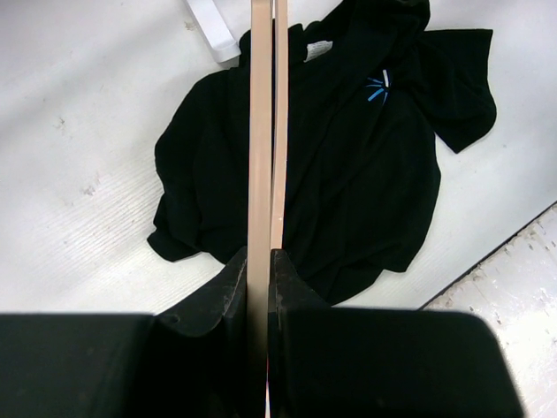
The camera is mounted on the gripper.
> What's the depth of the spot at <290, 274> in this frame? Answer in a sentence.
Seen from the camera, the spot at <290, 274> lies at a depth of 10.8 centimetres.
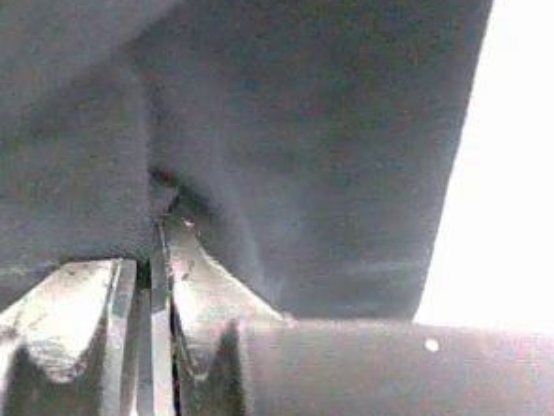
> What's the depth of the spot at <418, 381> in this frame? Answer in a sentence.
Seen from the camera, the spot at <418, 381> lies at a depth of 3.5 centimetres.
